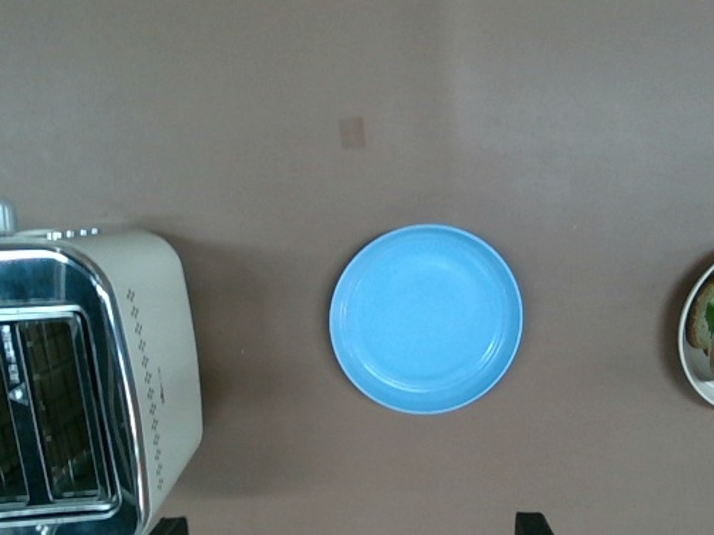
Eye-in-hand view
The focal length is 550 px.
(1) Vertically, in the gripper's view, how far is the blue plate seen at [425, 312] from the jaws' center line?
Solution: Up: 3.3 centimeters.
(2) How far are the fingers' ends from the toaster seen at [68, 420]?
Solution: 35.4 centimeters.
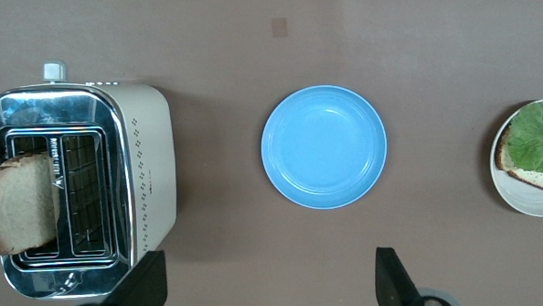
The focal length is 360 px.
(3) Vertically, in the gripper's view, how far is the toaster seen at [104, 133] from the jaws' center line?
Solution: Up: 3.1 centimeters.
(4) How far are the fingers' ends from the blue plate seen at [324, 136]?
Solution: 41.4 centimeters.
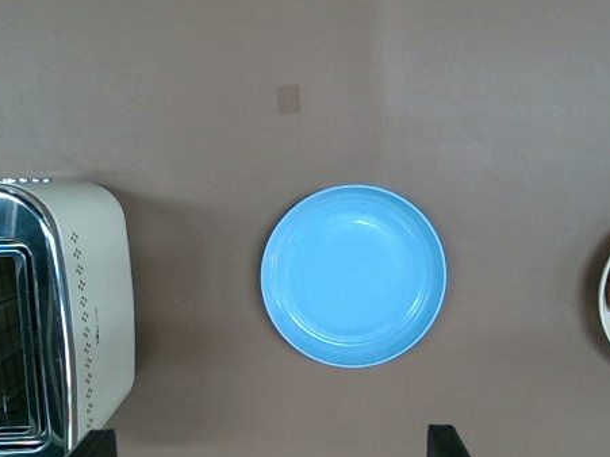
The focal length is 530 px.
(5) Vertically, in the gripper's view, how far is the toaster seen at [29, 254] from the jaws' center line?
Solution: Up: 3.2 centimeters.
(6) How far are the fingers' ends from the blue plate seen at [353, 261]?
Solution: 41.5 centimeters.
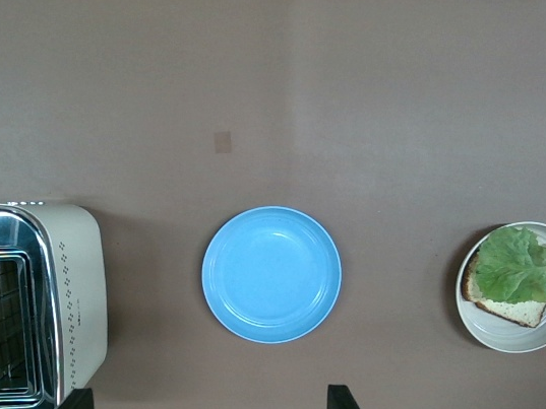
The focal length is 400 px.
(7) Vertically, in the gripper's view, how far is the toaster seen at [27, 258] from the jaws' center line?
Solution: Up: 3.1 centimeters.
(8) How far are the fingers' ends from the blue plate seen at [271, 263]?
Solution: 41.5 centimeters.
